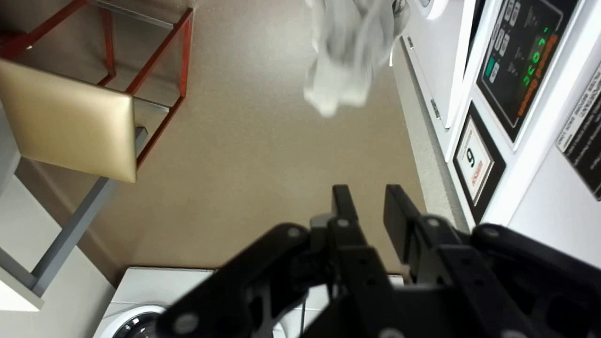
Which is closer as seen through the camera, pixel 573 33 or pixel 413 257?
pixel 413 257

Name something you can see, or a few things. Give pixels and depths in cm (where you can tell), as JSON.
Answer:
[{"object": "cloth", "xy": [347, 51]}, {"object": "stool", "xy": [71, 121], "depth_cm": 97.9}]

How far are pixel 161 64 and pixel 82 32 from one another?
0.330m

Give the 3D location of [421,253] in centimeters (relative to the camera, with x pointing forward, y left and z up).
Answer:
(11.7, -4.0, -2.8)

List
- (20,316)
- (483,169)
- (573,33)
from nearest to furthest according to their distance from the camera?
(573,33) → (483,169) → (20,316)

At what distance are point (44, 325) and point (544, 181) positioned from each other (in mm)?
2650

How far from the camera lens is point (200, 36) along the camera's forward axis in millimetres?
1419

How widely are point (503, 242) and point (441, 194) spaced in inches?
21.67

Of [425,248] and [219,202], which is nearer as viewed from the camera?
[425,248]

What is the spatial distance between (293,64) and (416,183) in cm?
95.8

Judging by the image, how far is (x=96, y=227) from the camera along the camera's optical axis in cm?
242.2

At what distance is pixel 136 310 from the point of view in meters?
2.381

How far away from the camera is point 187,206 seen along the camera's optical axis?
219.3 centimetres

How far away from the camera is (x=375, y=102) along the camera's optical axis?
1568mm

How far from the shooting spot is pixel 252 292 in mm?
94

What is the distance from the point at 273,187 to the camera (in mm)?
2007

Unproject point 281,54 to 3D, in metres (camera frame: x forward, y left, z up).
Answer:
(1.447, 0.091, 0.485)

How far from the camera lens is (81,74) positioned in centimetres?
156.9
